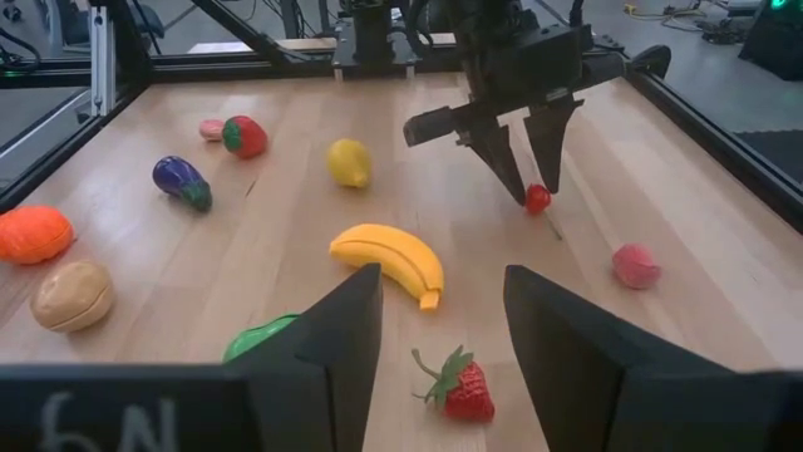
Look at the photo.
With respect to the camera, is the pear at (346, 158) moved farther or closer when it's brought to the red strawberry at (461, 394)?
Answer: closer
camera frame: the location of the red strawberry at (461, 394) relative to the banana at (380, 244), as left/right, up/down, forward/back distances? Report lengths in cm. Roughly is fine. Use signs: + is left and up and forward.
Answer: [-5, -8, -8]
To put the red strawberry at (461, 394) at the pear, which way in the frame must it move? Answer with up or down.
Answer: up
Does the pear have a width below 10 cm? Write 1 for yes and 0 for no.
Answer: 1
